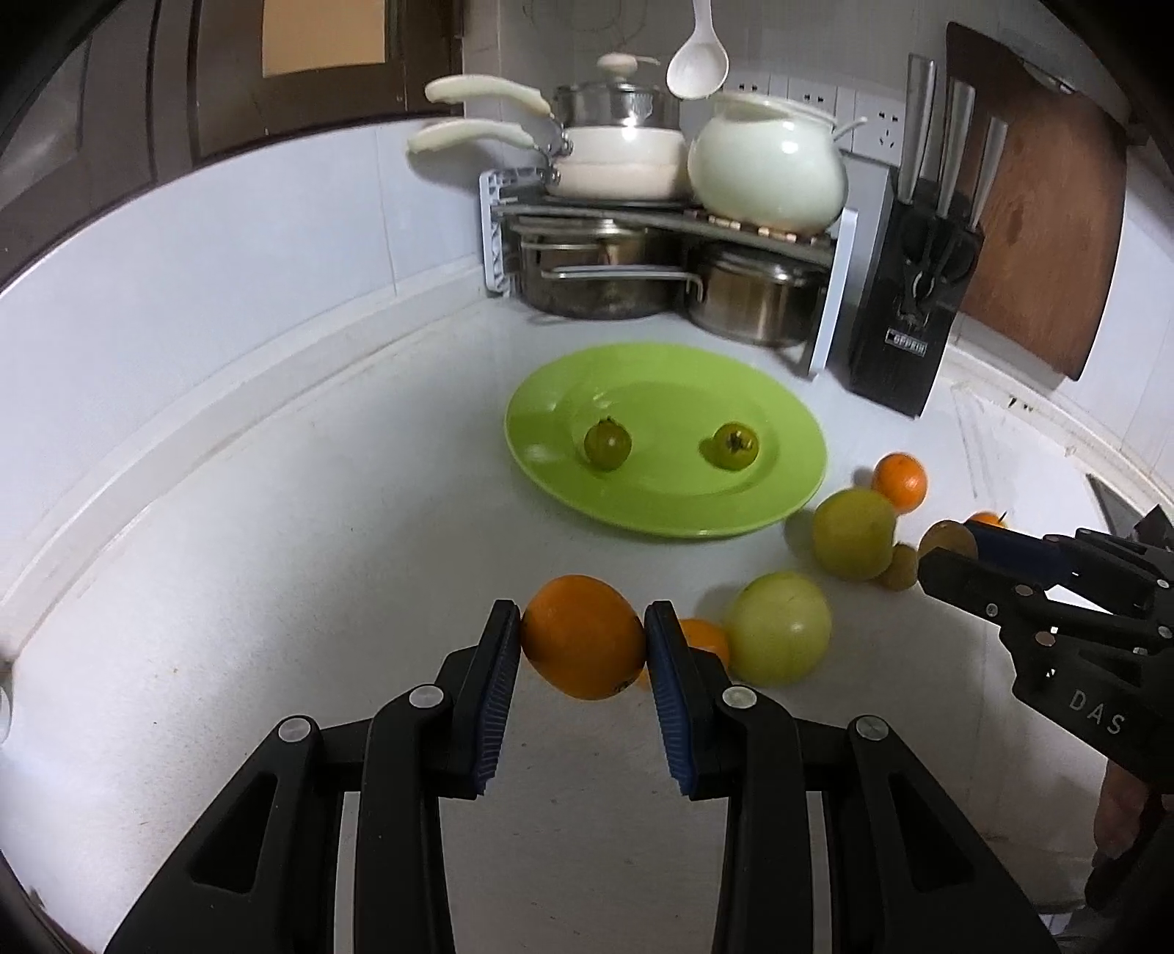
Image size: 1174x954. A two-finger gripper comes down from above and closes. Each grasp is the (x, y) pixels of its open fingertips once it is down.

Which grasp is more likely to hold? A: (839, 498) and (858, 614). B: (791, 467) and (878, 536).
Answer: A

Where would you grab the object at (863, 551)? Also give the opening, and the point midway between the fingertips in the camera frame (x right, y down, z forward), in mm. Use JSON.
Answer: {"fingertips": [[793, 517], [900, 571]], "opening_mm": 72, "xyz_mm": [147, 25, 218]}

